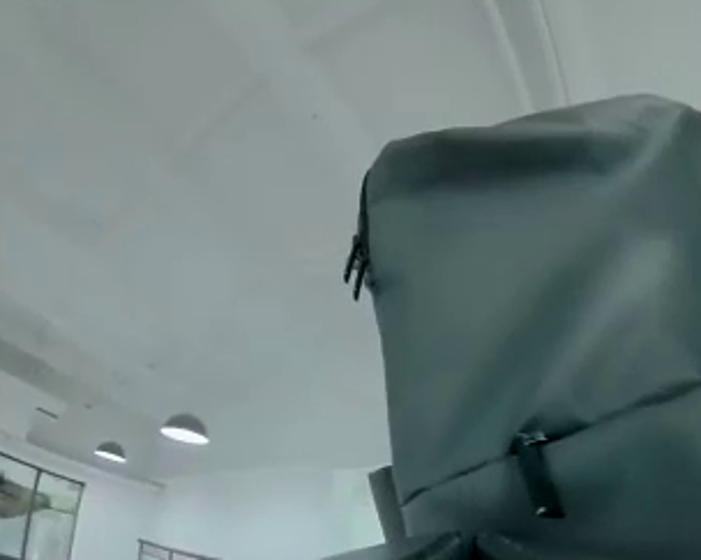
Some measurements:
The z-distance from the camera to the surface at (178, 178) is 2795 millimeters.
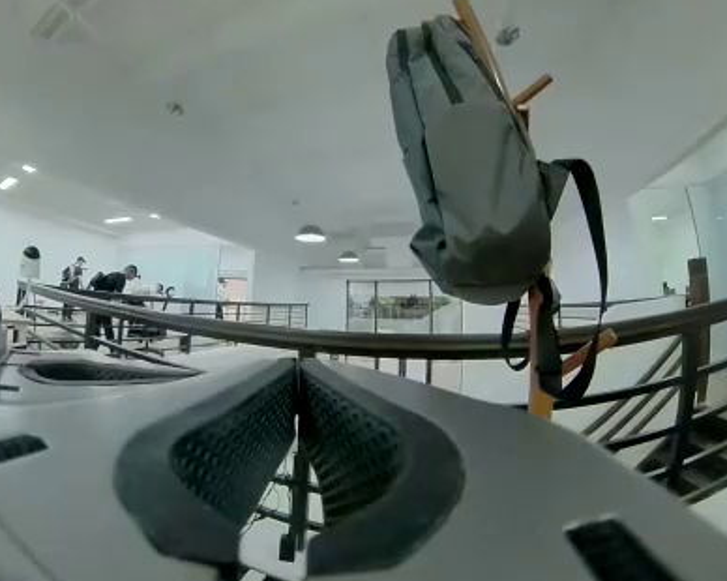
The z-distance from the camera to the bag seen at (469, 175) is 259 millimeters.
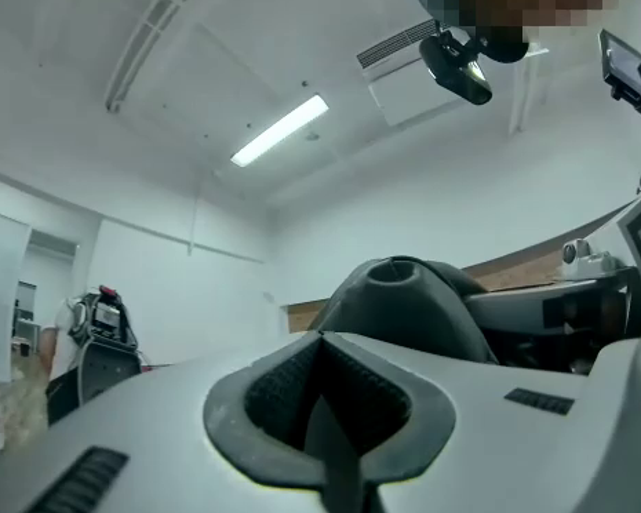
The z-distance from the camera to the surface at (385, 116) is 1638 millimeters.
